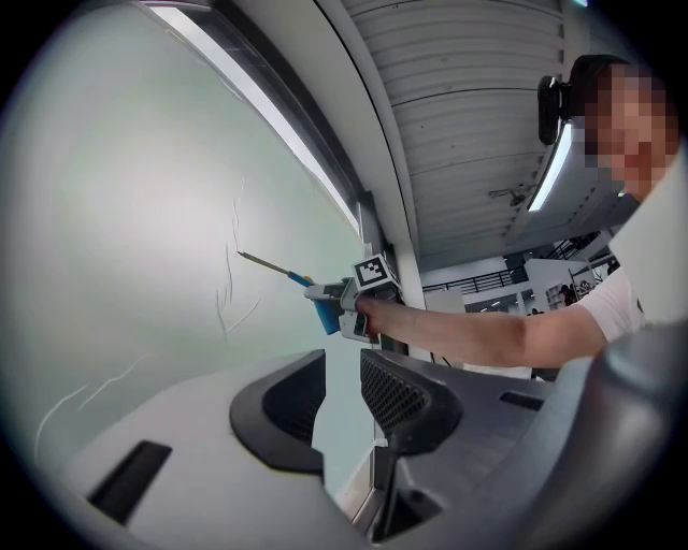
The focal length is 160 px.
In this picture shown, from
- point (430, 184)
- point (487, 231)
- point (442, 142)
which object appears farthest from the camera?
point (487, 231)

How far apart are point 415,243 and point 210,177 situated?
2.491 meters

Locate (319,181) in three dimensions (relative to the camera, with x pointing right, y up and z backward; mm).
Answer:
(-92, 390, -633)

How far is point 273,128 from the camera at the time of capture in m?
0.417

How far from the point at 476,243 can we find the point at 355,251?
300.8cm

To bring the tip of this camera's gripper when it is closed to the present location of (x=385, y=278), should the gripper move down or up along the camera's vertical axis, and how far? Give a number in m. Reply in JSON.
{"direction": "up", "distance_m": 0.043}

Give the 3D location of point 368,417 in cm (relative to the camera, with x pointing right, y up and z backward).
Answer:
(13.1, -70.9, -63.8)

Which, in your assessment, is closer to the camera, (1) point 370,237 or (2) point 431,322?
(2) point 431,322

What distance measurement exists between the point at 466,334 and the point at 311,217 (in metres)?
0.540

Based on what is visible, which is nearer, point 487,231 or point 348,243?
point 348,243

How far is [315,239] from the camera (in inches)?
21.60

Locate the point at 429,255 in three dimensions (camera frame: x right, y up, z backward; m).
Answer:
(1.777, 0.363, -3.052)

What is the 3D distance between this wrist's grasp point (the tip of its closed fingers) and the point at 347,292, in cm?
19.2

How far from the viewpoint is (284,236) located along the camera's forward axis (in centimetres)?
40.6

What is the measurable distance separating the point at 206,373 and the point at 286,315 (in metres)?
0.203

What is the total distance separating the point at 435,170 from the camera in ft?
4.508

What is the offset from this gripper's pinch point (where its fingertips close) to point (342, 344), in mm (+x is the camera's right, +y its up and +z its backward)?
(-5, -210, -461)

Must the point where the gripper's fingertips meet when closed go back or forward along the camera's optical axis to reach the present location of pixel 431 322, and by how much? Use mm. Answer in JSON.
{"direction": "forward", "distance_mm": 137}

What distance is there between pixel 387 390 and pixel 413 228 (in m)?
2.207

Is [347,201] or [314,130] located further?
[347,201]

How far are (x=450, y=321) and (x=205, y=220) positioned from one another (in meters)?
0.445

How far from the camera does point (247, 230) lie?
305 millimetres

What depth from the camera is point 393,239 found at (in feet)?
6.619

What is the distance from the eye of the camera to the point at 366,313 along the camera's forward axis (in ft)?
0.989

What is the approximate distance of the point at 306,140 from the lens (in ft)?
2.755

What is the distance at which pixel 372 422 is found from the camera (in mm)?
670

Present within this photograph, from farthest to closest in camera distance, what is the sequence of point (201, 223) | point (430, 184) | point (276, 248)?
point (430, 184), point (276, 248), point (201, 223)
